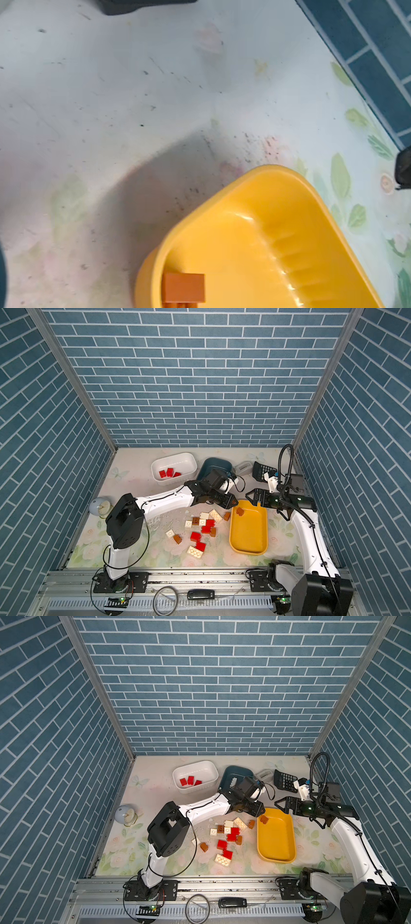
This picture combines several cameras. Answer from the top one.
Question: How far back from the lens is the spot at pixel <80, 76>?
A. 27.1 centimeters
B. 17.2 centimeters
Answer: A

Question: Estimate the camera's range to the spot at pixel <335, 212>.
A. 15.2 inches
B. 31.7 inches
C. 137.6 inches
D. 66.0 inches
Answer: A

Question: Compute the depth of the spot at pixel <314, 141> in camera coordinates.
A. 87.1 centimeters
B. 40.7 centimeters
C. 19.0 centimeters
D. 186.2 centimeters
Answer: B

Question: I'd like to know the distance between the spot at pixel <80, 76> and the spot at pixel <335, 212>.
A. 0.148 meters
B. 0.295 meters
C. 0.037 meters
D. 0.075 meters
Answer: B

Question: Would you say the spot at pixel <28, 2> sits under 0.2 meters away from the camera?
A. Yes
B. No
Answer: B

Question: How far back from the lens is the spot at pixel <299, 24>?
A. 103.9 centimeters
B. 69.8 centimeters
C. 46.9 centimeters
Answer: C

